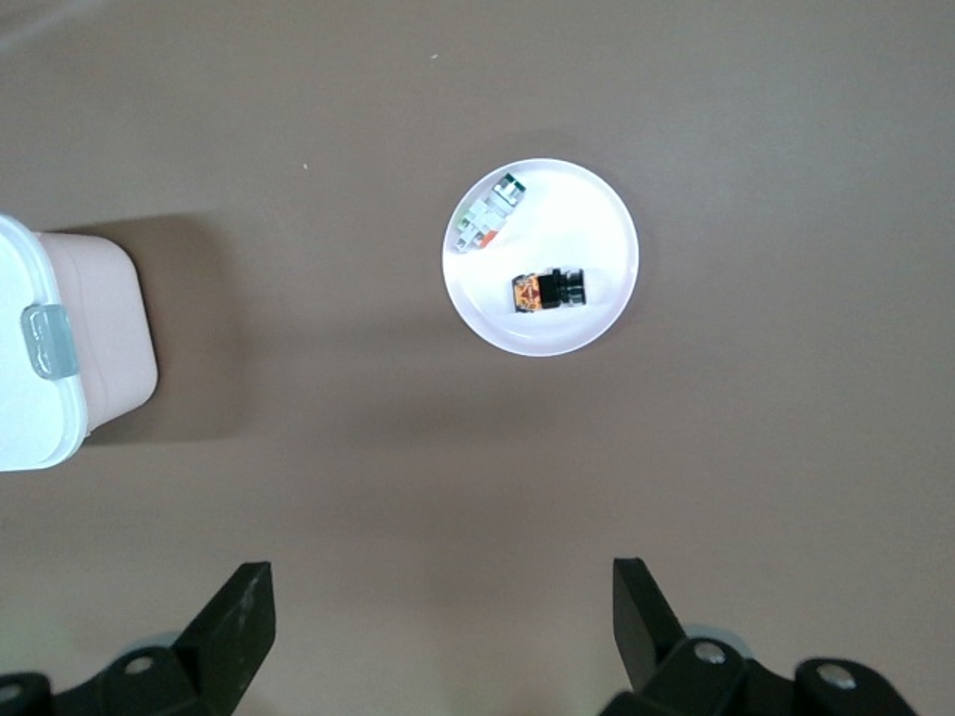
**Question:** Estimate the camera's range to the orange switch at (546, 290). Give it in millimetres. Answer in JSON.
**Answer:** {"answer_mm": 540}

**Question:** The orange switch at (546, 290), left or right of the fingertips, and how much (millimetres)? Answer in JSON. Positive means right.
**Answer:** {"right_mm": 76}

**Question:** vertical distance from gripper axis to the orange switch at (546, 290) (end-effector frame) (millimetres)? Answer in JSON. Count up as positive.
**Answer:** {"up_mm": 81}

